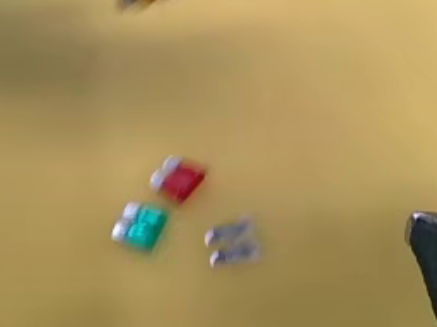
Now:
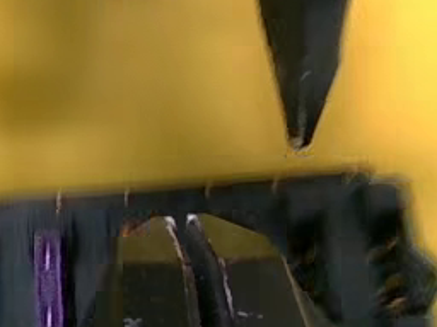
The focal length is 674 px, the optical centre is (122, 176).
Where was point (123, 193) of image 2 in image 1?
out of view
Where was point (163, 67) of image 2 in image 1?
[258, 313]
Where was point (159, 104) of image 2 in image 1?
out of view
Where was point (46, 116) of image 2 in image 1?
out of view
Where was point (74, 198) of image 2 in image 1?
out of view
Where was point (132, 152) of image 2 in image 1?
out of view
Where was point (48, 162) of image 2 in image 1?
out of view
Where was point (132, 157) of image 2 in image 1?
out of view
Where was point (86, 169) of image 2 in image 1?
out of view
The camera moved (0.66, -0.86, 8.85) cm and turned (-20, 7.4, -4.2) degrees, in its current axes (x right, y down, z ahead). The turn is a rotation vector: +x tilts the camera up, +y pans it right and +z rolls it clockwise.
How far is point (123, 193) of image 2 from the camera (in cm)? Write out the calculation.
In image 1: out of view, so can't triangulate
Depth by eye ≈ 13.5 cm
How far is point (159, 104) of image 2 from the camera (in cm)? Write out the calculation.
In image 1: out of view, so can't triangulate
Depth by eye ≈ 16.1 cm
